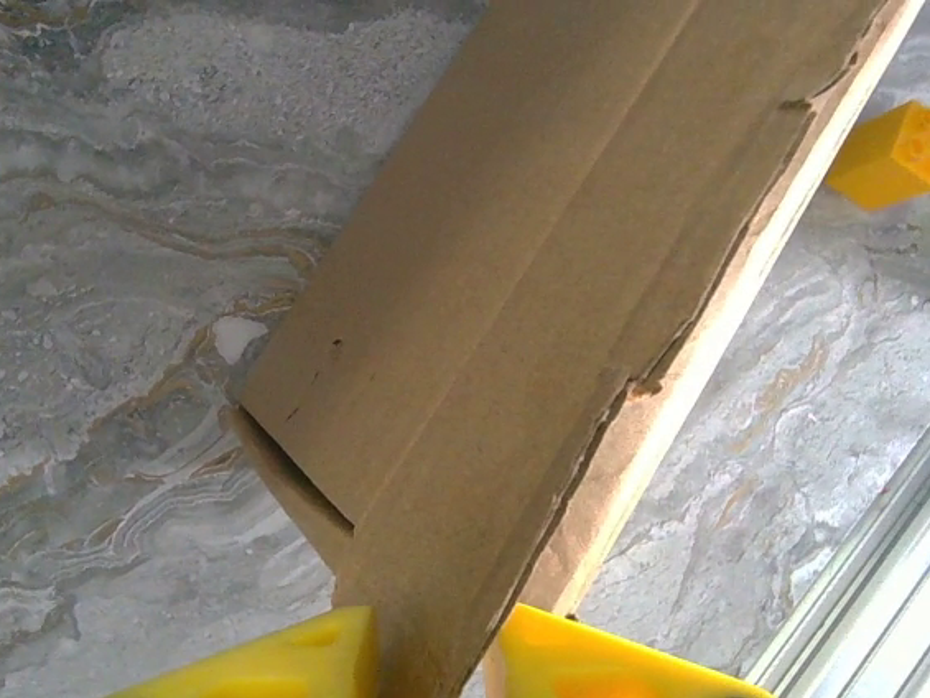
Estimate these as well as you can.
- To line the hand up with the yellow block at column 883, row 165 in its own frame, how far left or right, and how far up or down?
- right: 22.0 centimetres; up: 3.9 centimetres
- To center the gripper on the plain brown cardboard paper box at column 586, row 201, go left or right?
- right
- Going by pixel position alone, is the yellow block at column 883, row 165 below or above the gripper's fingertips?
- above
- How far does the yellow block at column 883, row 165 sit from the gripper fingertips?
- 34.3 centimetres
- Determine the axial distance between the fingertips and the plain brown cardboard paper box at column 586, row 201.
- 4.6 centimetres
